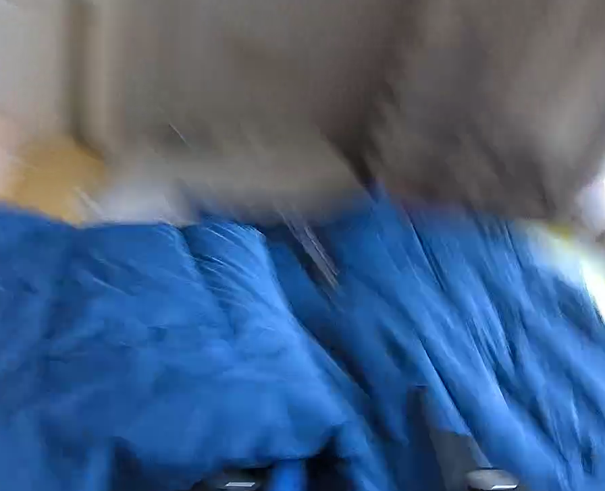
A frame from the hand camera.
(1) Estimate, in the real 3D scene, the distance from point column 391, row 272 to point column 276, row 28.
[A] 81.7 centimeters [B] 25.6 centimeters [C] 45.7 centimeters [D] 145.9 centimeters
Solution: A
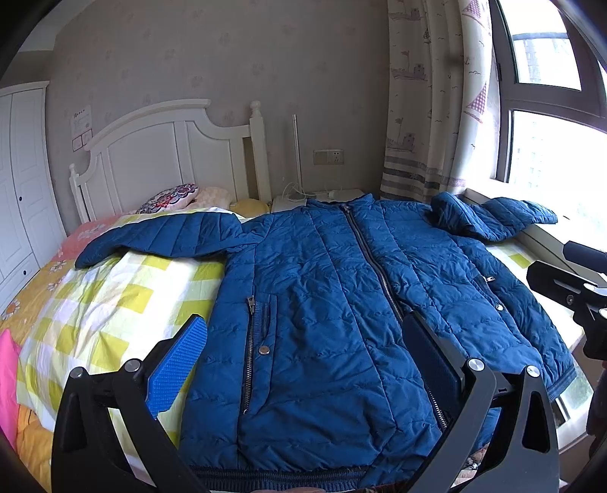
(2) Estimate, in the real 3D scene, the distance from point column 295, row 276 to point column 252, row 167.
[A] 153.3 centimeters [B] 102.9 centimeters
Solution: B
